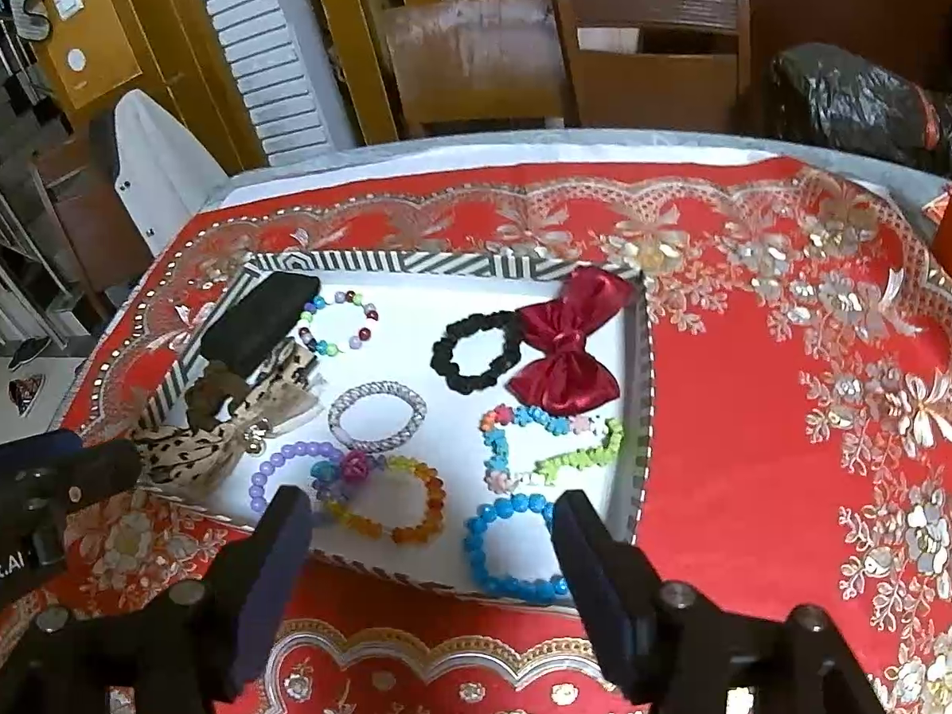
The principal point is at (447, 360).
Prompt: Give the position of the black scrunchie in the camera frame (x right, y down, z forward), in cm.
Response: (5.3, -3.5, 33.4)

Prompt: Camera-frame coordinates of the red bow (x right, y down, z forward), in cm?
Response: (8.4, 0.7, 28.7)

